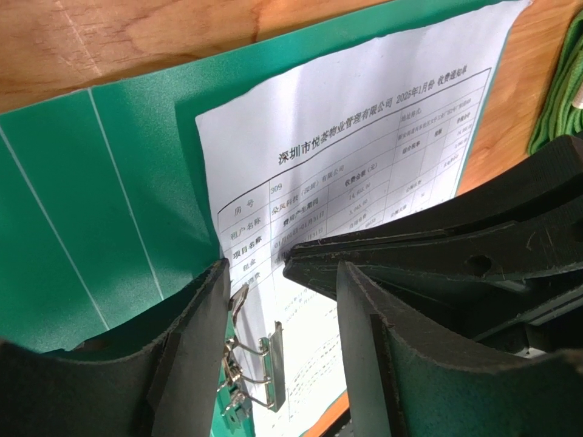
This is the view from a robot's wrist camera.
Distance of the spot at [525, 250] from the lens? Use centimeters. Tell me briefly. About 13.1 centimeters.
Quick one: depth of the spine clip seen at [277, 368]? Use centimeters. Tell me briefly. The depth is 22.3 centimeters.
Which is at less depth: the spot at [302, 73] or the spot at [525, 382]? Tell me briefly. The closer one is the spot at [525, 382].
need distance the spot at [543, 261] to the spot at [45, 36]
Use centimeters. Tell me briefly. 14.9 centimeters or so.
distance the spot at [525, 250] and the spine clip seen at [277, 368]
Use centimeters. Tell me briefly. Close to 14.6 centimeters.
If you stretched a string from the spot at [422, 413] straight to the spot at [555, 107], how long would it be? Use centimeters. Tell me briefly. Somewhere around 39.0 centimeters.
